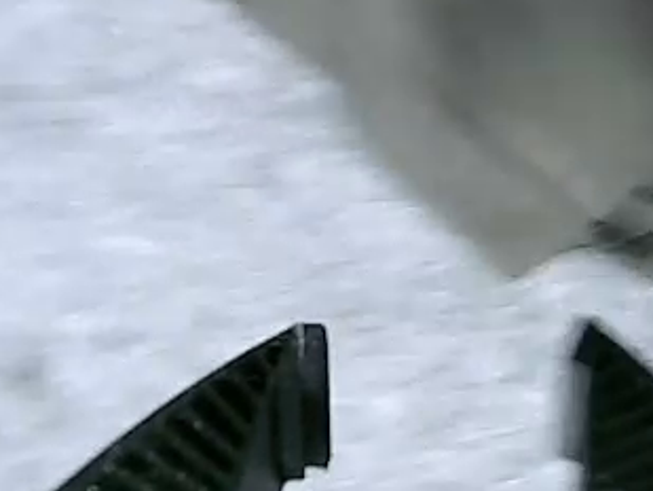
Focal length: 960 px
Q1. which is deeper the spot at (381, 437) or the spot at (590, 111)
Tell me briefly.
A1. Farther: the spot at (381, 437)

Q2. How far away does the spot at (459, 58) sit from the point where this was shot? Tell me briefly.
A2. Estimated at 19.4 centimeters.

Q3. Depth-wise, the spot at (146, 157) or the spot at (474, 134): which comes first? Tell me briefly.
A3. The spot at (474, 134) is nearer the lens.

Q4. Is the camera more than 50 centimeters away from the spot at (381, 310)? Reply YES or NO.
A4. NO.

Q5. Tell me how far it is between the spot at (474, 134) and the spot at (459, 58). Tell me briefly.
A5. Estimated: 1.6 centimeters.

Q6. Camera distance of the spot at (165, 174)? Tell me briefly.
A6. Maybe 23.6 centimeters.

